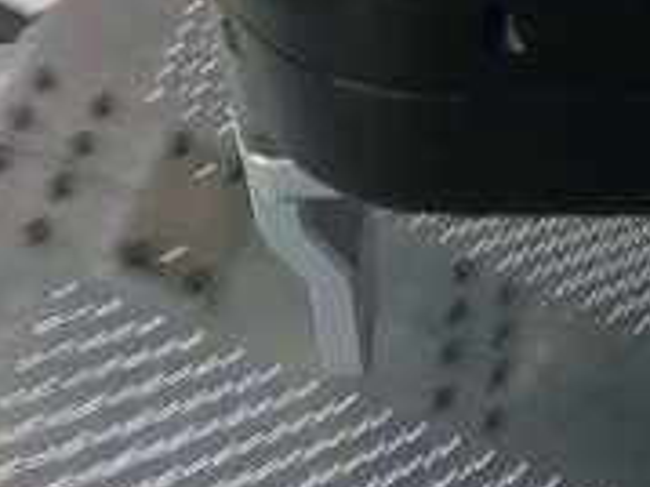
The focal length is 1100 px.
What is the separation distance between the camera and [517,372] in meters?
0.60

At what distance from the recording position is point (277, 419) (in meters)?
0.52

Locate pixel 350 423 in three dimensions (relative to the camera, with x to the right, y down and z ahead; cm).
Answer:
(1.2, 8.8, 53.7)

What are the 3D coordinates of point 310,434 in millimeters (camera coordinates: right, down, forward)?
(-7, 90, 524)

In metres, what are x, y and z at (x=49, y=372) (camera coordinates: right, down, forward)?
(-0.117, 0.056, 0.491)

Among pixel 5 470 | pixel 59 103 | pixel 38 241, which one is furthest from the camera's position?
pixel 59 103

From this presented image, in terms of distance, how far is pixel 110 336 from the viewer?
514mm

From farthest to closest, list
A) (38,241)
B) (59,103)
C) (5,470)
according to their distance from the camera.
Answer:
1. (59,103)
2. (38,241)
3. (5,470)

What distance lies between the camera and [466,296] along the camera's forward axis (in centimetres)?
62.2

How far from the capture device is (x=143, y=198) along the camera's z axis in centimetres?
56.3

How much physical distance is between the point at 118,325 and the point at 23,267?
0.157 feet

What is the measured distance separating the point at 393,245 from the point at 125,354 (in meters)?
0.17

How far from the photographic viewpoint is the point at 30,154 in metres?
0.56

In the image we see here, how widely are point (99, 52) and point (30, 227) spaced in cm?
12.7

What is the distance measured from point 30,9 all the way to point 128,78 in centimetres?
7.2

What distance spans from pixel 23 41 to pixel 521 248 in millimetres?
298

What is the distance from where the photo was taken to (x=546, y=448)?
1.892ft

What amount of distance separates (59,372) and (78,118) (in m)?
0.15

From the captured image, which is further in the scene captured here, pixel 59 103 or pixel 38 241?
pixel 59 103

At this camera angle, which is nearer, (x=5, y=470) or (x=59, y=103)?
(x=5, y=470)

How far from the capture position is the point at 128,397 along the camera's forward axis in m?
0.50

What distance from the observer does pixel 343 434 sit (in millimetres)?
531
